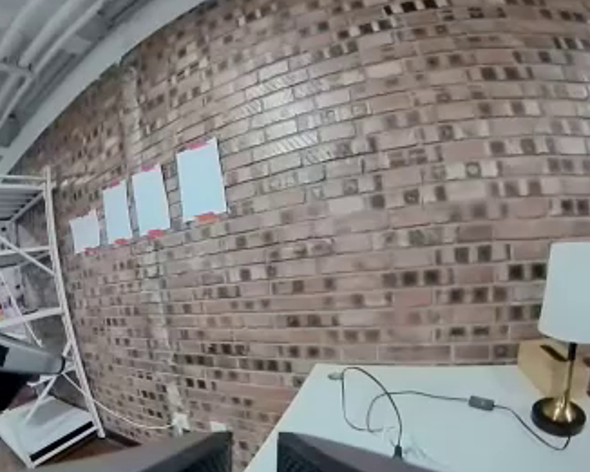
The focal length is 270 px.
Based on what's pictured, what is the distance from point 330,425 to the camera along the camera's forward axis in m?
0.530

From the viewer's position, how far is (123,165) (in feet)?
4.006

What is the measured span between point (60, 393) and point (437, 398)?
269.9cm

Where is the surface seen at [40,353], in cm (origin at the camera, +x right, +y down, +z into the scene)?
(-24.8, 10.4, 18.1)

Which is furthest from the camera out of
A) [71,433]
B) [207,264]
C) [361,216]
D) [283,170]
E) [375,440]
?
[71,433]

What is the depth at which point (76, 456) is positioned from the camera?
1081 mm

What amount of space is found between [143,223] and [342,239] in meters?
0.897

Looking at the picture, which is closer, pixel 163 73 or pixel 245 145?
pixel 245 145

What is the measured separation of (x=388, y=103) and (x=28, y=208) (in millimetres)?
2536

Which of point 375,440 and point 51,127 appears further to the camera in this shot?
point 51,127

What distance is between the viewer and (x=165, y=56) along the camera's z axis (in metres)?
1.146

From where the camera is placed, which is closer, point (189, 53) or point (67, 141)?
point (189, 53)

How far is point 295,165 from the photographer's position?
3.097ft

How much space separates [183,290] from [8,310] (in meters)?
1.335

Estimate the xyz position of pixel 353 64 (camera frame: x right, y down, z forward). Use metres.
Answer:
(0.205, -0.580, 0.888)

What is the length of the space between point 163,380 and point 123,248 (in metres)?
0.712

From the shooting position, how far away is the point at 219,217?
3.395 feet

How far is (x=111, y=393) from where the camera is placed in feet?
4.243

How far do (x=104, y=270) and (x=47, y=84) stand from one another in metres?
1.644

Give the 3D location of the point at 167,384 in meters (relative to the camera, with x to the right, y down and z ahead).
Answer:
(-0.634, 0.729, 1.128)

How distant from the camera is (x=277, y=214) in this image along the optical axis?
96.0cm

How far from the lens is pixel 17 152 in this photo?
1.723 metres

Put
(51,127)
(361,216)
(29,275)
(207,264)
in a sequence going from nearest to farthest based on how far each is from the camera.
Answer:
(361,216)
(207,264)
(51,127)
(29,275)
